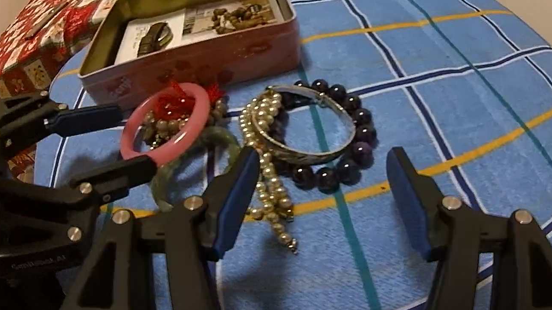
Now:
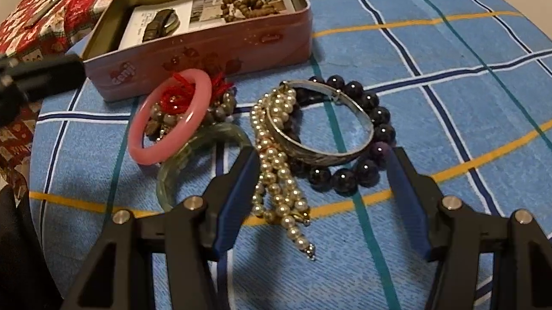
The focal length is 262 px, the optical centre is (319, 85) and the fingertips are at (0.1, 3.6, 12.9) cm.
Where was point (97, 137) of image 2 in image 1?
[96, 143]
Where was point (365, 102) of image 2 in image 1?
[348, 104]
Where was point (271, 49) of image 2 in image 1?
[260, 58]
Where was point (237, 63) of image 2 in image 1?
[228, 74]
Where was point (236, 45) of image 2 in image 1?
[227, 56]
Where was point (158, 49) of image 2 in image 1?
[152, 63]
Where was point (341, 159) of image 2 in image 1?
[322, 159]
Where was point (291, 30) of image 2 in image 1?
[279, 40]
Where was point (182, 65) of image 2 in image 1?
[176, 77]
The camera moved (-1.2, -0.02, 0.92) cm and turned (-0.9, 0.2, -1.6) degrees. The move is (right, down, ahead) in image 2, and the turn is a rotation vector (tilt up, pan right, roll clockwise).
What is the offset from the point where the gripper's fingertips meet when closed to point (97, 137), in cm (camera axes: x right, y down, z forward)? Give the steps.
In image 1: (96, 143)
Lens distortion: too large to triangulate
Depth by eye ~ 14.4 cm
Right of the camera ~ -17.1 cm
Down from the camera ~ 4.0 cm
From the fingertips = (right, down, depth) - fingertips = (-17.1, 4.0, 14.4) - (0.1, 3.6, 12.9) = (-17.2, 0.4, 1.5) cm
Would the fingertips close on that exact spot? no
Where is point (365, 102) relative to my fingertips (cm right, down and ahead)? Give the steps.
In image 1: (348, 104)
Lens distortion: too large to triangulate
Depth by eye ~ 17.3 cm
Right of the camera = (x - centre x) * depth / focal length = (365 - 319) * 17.3 / 262 = 3.0 cm
Down from the camera = (y - centre y) * depth / focal length = (102 - 85) * 17.3 / 262 = 1.1 cm
From the fingertips = (right, down, depth) - fingertips = (3.0, 1.1, 17.3) - (0.1, 3.6, 12.9) = (2.9, -2.5, 4.4) cm
Would the fingertips close on that exact spot? no
